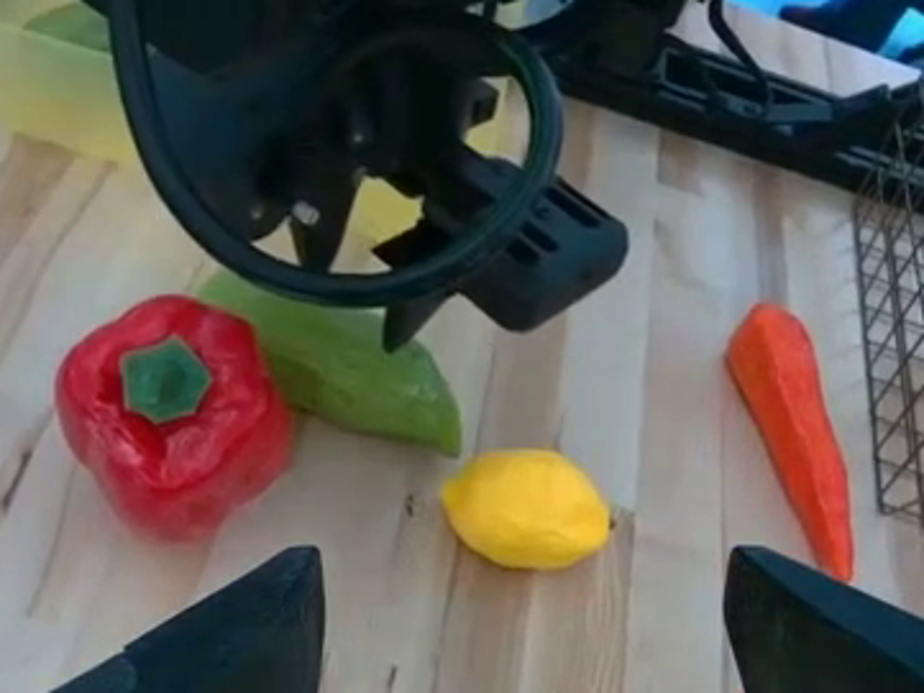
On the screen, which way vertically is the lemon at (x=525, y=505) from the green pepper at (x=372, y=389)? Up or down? down
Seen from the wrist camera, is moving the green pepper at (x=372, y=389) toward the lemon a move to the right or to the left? right
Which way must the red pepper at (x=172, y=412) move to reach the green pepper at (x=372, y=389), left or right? right
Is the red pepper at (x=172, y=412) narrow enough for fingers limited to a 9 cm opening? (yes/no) yes
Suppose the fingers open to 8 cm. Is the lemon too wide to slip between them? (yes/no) no
